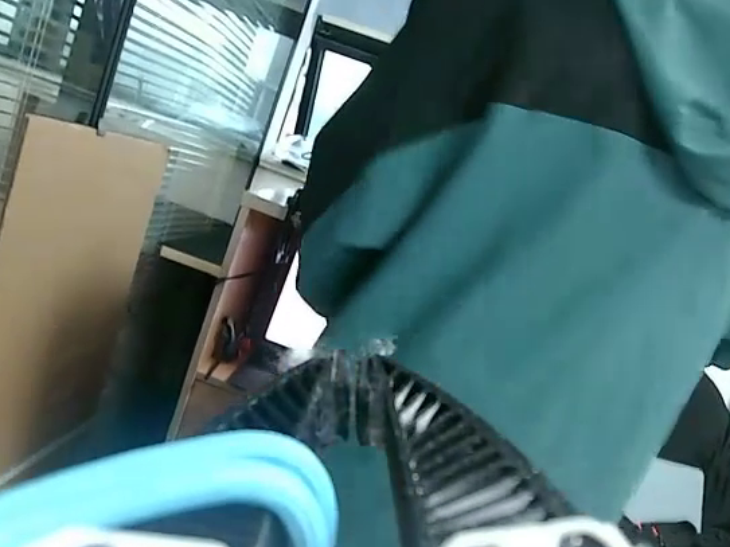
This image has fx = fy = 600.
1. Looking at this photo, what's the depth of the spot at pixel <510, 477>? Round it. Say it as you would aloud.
Nine centimetres.
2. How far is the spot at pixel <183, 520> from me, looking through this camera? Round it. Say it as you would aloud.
Nine centimetres.
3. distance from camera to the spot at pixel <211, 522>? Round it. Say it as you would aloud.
Nine centimetres.
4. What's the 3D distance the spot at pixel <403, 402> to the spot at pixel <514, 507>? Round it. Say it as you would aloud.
Three centimetres.
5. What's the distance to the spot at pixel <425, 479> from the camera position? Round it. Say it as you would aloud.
Nine centimetres.
